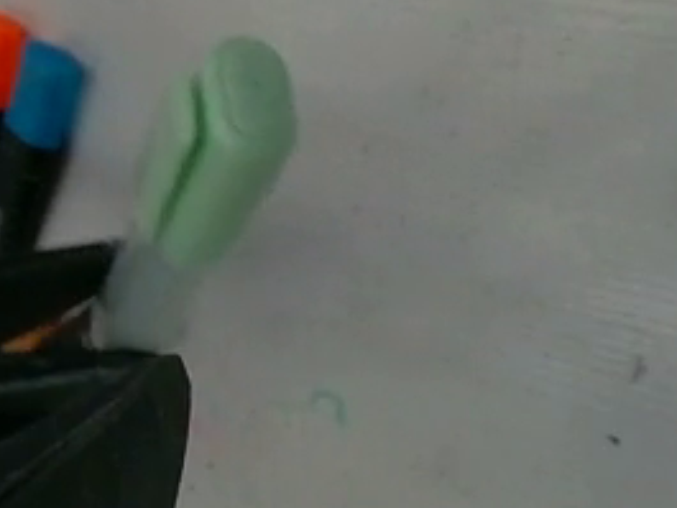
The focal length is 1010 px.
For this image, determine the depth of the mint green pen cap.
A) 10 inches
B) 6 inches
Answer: B)
